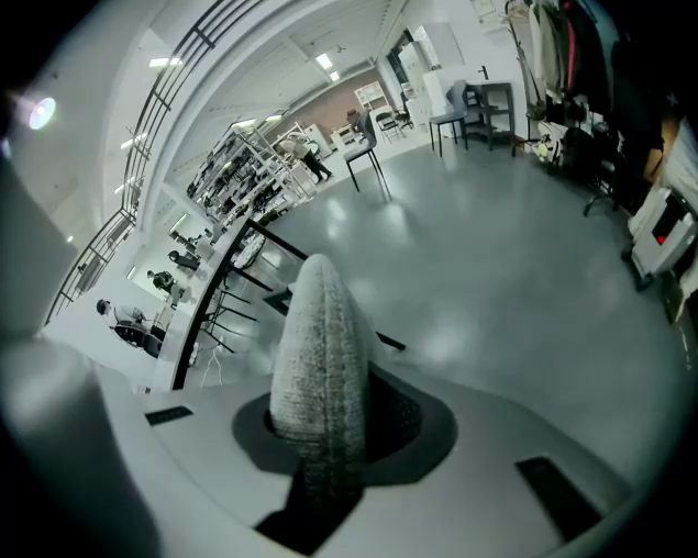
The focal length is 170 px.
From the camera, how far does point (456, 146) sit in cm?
183.6

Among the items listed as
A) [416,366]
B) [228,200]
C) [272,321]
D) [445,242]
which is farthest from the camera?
[228,200]

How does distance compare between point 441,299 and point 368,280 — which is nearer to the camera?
point 441,299

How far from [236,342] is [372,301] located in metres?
1.721

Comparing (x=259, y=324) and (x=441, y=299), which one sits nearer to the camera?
(x=441, y=299)

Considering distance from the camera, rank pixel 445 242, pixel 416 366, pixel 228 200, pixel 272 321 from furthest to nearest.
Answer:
pixel 228 200 > pixel 272 321 > pixel 445 242 > pixel 416 366

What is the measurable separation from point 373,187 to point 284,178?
1.849 m

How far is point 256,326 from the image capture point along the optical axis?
1692 mm

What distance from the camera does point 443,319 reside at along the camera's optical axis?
86.6cm

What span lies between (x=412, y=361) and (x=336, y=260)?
3.744ft

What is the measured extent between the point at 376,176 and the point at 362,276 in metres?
1.947

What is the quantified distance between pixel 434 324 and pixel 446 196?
1.283m

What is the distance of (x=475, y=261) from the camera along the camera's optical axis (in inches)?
36.99

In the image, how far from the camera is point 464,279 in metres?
0.922

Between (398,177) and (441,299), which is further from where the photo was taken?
(398,177)

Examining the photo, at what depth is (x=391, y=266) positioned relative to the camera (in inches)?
49.89

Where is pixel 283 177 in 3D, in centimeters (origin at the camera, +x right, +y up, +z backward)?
(-127.0, 196.9, -282.8)

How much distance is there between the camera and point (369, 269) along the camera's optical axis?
1.361 meters

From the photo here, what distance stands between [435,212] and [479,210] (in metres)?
0.381

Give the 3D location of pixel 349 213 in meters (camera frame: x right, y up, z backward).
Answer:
(0.000, 0.847, -2.082)

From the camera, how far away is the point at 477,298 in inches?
32.27

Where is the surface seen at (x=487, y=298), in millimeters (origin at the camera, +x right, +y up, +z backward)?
(786, -107, -786)

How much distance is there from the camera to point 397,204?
1.697 metres
